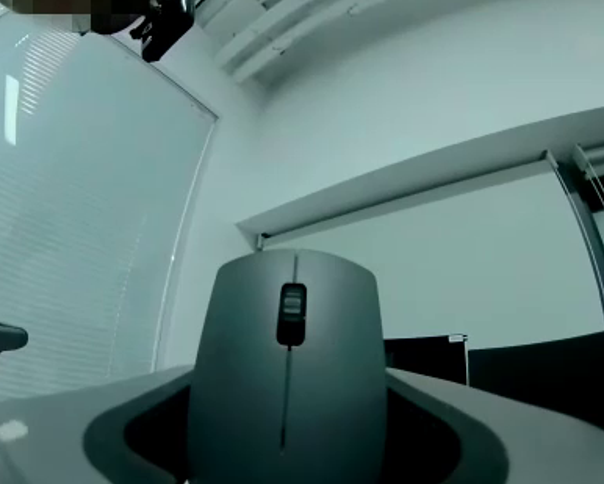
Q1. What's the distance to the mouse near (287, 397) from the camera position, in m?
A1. 0.070m

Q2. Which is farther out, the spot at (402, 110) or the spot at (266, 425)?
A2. the spot at (402, 110)

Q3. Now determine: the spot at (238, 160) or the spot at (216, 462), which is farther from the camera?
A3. the spot at (238, 160)

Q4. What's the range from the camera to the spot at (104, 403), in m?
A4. 0.050m

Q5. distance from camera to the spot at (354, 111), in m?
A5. 0.970m

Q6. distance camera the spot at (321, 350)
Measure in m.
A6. 0.081m

